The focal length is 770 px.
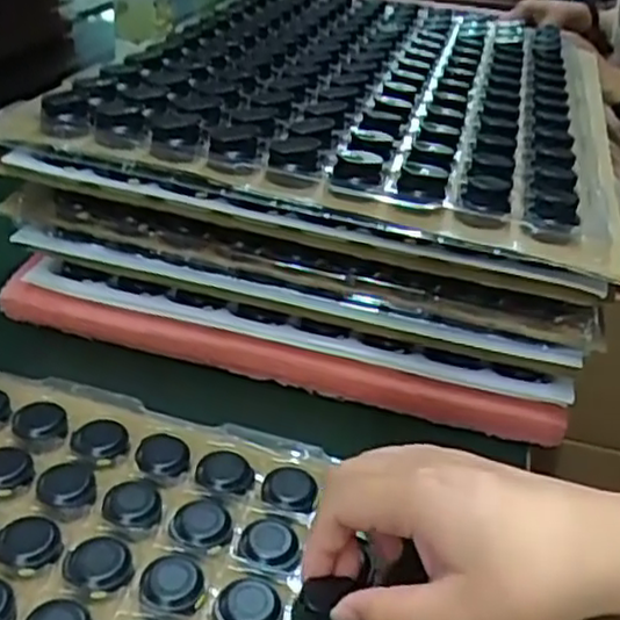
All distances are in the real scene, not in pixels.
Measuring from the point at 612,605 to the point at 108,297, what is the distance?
344 millimetres

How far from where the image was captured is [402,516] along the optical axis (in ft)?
1.005

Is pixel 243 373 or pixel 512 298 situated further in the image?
pixel 243 373

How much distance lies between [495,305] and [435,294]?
0.113 ft

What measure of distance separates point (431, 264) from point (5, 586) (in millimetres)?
268

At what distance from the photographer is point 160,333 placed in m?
0.499

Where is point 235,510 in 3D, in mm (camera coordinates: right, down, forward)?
(-39, 103, 395)

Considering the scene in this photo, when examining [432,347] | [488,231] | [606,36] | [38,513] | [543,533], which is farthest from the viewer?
[606,36]

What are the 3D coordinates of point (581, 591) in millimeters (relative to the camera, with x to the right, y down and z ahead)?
(101, 105, 288)

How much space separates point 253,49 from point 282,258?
0.850 ft

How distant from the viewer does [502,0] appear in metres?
1.700

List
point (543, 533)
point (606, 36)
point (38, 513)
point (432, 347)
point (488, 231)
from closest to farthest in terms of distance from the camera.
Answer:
point (543, 533)
point (38, 513)
point (488, 231)
point (432, 347)
point (606, 36)

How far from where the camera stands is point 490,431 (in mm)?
481

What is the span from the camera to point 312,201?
1.384 ft

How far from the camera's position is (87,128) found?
0.454 m

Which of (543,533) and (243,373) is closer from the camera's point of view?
(543,533)

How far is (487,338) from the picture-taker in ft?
1.461

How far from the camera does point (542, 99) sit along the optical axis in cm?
58.2

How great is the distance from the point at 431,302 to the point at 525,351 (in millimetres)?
61

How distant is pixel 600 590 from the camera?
28.8 cm

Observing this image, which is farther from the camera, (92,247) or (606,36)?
(606,36)

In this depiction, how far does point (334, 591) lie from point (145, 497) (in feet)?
0.365

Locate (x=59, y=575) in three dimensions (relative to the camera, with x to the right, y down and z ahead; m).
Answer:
(-0.114, 0.120, 0.346)
